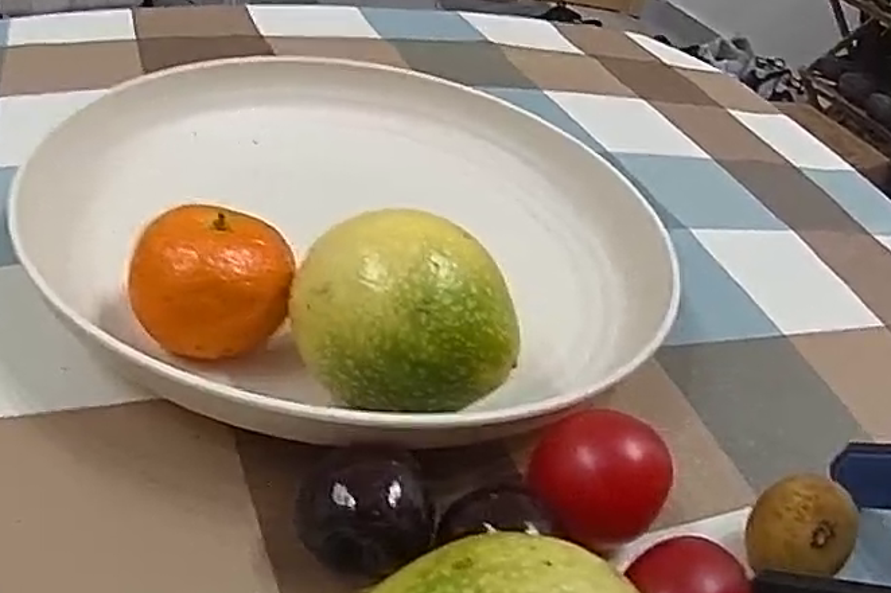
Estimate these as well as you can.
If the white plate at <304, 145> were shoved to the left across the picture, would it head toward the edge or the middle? the edge
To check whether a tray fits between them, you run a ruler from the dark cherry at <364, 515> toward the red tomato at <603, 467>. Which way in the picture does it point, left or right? right
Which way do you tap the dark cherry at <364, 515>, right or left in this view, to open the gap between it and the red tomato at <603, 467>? left
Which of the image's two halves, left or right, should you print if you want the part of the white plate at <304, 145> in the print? left
